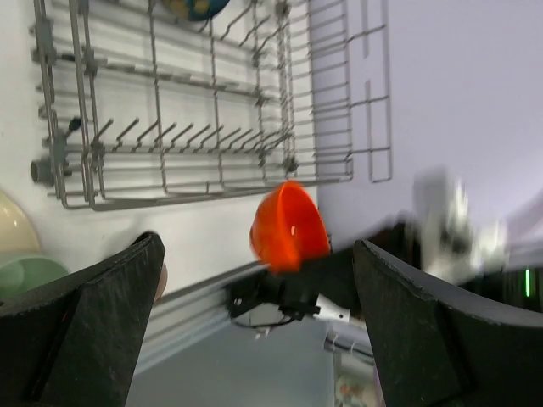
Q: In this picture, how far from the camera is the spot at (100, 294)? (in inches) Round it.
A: about 4 inches
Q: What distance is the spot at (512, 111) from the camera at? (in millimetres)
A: about 620 millimetres
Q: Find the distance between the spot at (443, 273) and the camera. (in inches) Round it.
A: about 10 inches
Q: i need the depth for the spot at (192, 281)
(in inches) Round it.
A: about 22 inches
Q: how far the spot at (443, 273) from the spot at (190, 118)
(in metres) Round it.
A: about 0.44 metres
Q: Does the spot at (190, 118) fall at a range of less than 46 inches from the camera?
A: yep
